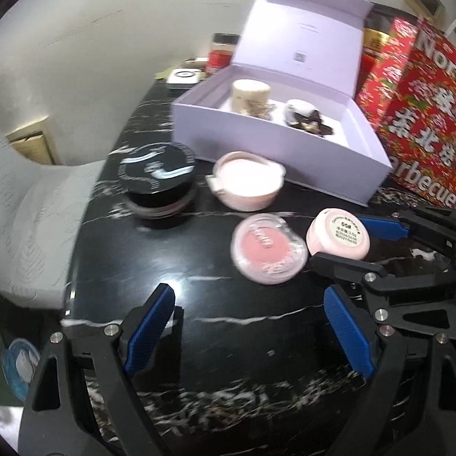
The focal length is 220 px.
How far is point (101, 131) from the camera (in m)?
0.523
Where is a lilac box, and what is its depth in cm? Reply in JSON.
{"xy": [302, 48], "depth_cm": 28.1}
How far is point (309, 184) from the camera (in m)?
0.212
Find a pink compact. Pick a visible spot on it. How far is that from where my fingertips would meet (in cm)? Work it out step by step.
Where the fingertips would meet: at (249, 281), depth ≈ 13.1 cm
Pink compact: at (269, 254), depth ≈ 15.2 cm
Forward = object depth - fingertip depth = 15.2 - 13.1 = 2.1 cm
Right of the fingertips ≈ 1.4 cm
Down from the fingertips ≈ -1.4 cm
Total distance = sqrt(forward^2 + right^2 + down^2) = sqrt(2.1^2 + 1.4^2 + (-1.4)^2) = 2.9 cm
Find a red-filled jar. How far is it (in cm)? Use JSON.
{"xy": [222, 46], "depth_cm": 31.3}
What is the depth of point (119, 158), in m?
0.198
